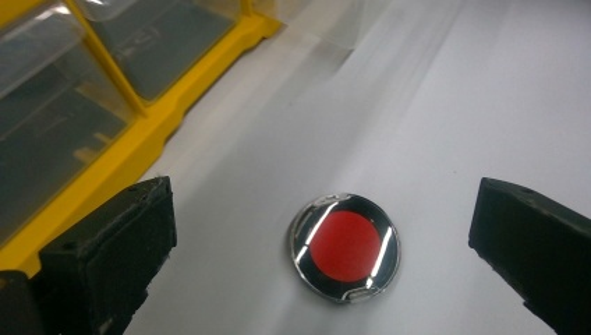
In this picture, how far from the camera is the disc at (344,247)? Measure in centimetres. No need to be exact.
Its depth is about 17 cm.

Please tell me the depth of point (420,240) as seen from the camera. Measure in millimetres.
Point (420,240) sits about 182 mm away.

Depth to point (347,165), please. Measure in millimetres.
Estimated at 209 mm.

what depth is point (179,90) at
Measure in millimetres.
213 mm or so.

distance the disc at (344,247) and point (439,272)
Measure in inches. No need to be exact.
~2 in

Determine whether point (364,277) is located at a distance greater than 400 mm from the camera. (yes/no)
No.

